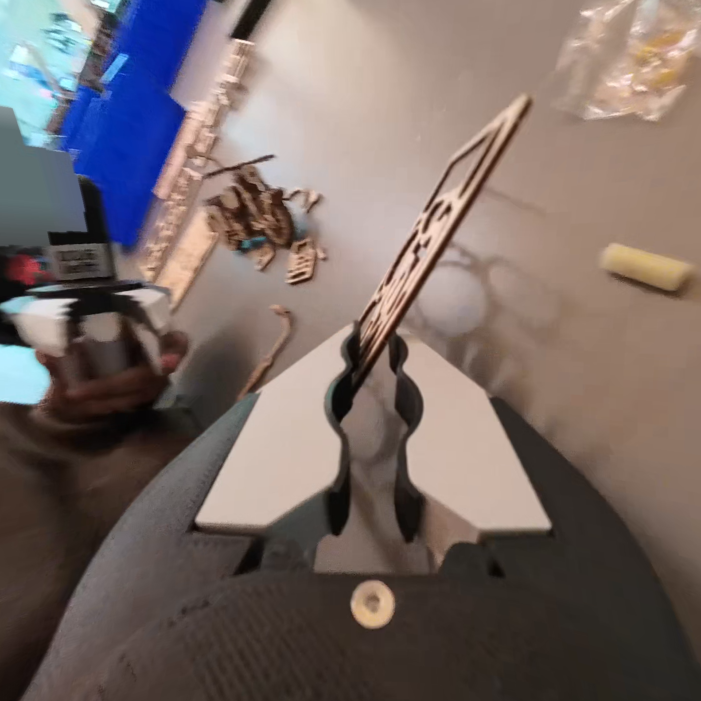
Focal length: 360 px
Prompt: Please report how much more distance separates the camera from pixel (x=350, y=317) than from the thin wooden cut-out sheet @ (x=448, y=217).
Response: 12.1 cm.

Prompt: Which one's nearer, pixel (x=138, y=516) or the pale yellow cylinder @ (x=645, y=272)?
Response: Pixel (x=138, y=516).

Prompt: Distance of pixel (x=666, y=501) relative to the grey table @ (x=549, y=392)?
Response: 4.8 cm.

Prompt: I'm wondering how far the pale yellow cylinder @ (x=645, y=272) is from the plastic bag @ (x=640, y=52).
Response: 10.1 cm.

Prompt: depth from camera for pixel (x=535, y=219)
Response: 15.6 cm.

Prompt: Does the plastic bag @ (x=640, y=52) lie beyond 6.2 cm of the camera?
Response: Yes.

